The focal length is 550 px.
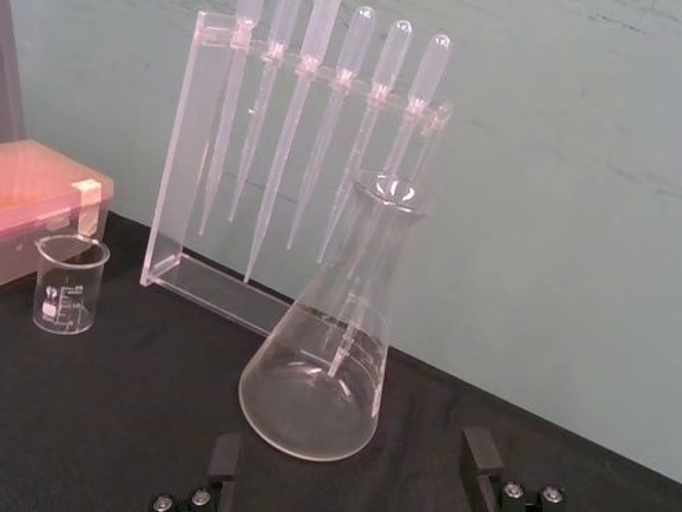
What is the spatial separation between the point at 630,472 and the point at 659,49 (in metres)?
0.39

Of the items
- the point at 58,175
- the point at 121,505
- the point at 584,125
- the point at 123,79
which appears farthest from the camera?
the point at 123,79

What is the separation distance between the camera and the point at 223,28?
0.33 meters

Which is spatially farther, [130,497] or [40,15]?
[40,15]

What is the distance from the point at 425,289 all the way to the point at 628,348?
0.24 m

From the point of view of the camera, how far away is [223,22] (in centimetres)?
32.9

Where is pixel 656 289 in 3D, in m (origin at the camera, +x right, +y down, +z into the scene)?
(0.339, 0.037, 0.594)

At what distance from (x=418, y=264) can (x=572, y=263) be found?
17.2 cm

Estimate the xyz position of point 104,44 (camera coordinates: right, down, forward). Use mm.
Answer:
(-312, -279, 704)

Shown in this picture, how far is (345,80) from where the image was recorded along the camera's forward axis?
0.32m

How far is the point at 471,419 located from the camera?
0.38 metres

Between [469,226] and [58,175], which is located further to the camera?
[469,226]

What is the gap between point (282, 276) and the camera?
69.7 cm

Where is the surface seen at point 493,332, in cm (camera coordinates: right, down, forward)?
(18.4, 9.3, 66.6)

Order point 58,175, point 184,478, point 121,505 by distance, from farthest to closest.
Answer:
point 58,175
point 184,478
point 121,505

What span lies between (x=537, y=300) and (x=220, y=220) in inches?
15.67

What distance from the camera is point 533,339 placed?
0.65m

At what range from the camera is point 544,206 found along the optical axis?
0.60 m

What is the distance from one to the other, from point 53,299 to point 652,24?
1.832 ft

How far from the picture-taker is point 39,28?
2.378ft

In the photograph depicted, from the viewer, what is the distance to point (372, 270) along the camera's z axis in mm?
268

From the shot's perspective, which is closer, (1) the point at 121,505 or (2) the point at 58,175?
(1) the point at 121,505

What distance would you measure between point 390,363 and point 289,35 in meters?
0.24
